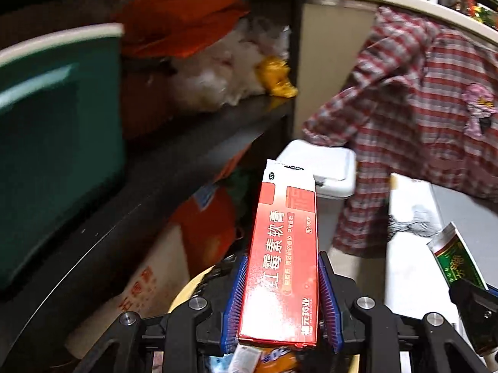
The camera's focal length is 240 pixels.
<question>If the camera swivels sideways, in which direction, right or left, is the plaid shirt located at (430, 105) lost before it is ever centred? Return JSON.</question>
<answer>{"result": "left"}</answer>
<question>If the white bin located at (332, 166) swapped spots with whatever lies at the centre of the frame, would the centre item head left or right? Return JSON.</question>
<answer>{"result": "right"}</answer>
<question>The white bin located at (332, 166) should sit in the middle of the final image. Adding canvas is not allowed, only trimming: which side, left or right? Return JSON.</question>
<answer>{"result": "left"}</answer>
